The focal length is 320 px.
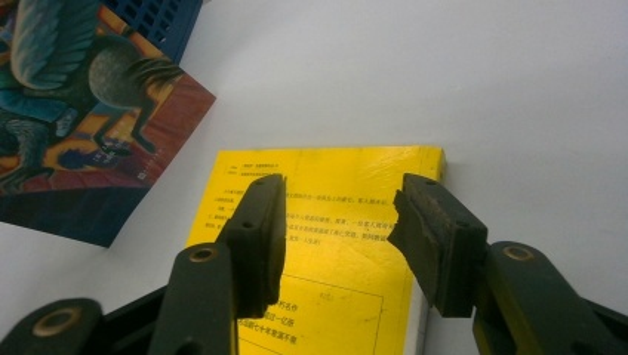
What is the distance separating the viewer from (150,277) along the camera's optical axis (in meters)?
0.238

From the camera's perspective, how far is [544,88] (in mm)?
149

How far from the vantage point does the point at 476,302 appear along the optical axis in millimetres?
70

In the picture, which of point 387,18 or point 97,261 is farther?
point 97,261

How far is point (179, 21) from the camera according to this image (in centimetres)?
38.8

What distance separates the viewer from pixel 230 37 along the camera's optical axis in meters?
0.337

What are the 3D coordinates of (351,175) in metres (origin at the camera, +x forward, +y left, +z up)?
(0.163, -0.019, 0.001)

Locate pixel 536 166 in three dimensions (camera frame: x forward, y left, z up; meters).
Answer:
(0.137, -0.096, 0.005)

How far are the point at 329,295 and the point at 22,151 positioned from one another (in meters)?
0.232

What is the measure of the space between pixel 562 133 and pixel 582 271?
2.29 inches

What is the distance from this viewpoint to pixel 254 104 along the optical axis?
263mm

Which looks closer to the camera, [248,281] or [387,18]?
[248,281]

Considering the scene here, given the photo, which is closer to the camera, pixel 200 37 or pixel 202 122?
pixel 202 122

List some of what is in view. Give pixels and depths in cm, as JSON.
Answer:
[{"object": "yellow book", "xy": [332, 244], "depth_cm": 15.2}]

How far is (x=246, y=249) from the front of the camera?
7.1 cm

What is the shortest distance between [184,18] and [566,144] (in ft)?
1.357

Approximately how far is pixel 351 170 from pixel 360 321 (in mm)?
70

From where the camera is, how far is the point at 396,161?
0.504ft
